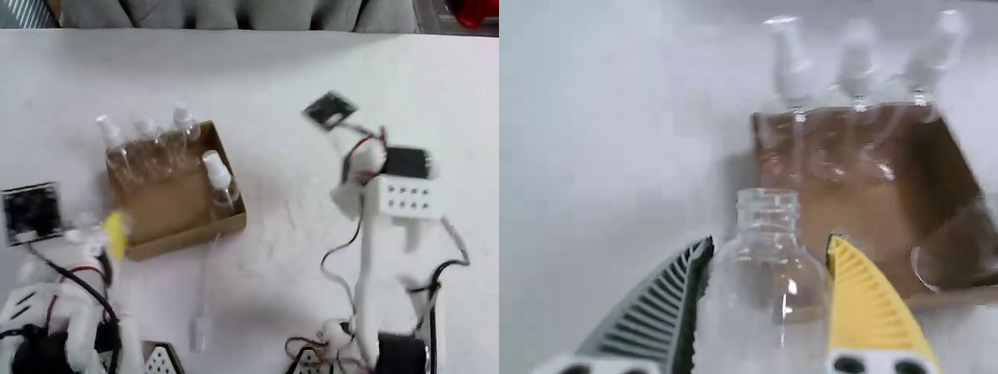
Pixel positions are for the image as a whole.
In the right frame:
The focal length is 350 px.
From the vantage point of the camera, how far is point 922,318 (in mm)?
260

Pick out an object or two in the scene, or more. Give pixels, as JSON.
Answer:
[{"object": "open-necked bottle", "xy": [768, 274]}]

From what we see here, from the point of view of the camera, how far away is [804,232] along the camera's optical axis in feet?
0.914

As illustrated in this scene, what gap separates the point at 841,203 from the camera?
291mm

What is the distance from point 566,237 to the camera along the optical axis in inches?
10.50

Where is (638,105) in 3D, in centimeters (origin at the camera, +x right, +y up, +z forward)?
(-9.3, 7.2, 31.9)

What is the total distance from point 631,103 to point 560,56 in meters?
0.083

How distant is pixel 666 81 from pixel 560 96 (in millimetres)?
94

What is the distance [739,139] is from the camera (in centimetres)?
31.1

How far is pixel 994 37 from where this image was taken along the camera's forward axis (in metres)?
0.378

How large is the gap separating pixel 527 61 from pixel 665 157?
0.530ft

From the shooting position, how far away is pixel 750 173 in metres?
0.298

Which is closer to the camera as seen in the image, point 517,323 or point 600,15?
point 517,323

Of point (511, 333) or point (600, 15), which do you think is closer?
point (511, 333)

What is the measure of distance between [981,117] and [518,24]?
0.452 metres

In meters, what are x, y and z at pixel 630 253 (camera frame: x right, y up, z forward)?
(-0.082, -0.051, 0.264)

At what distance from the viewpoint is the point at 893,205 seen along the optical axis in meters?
0.293
